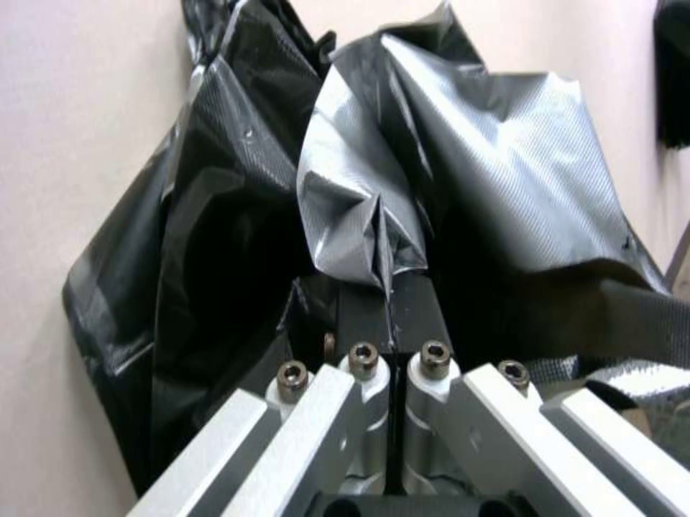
Of the spot at (103, 91) and the spot at (660, 48), the camera is closer to the spot at (103, 91).
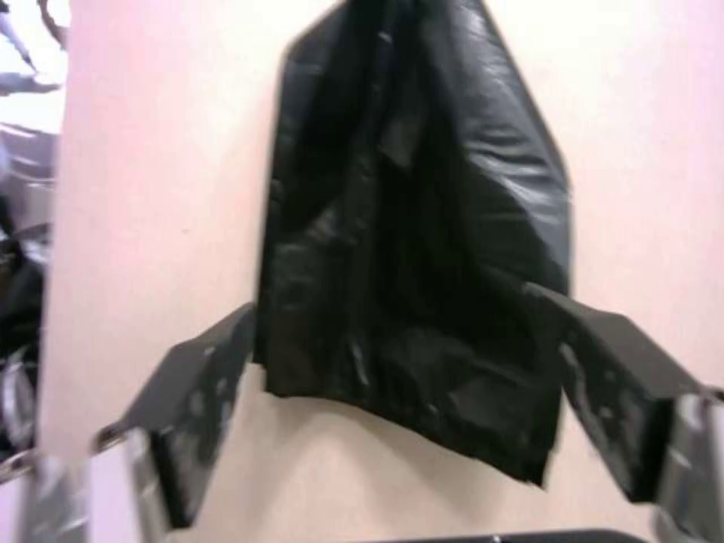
Of the spot at (418, 482) and the spot at (87, 326), the camera is closer to the spot at (418, 482).
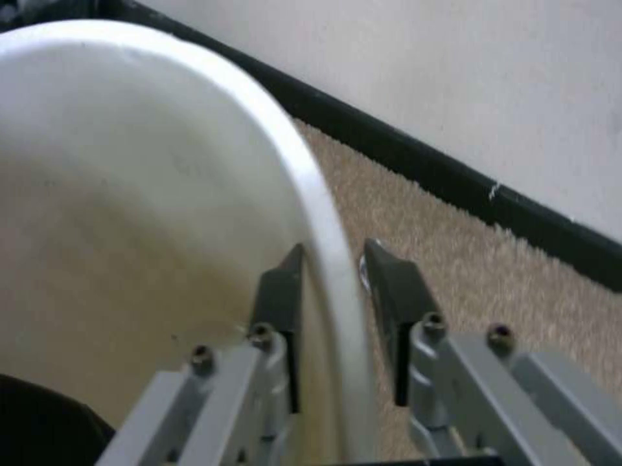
Of the spot at (466, 232) and the spot at (164, 161), the camera is closer to the spot at (164, 161).
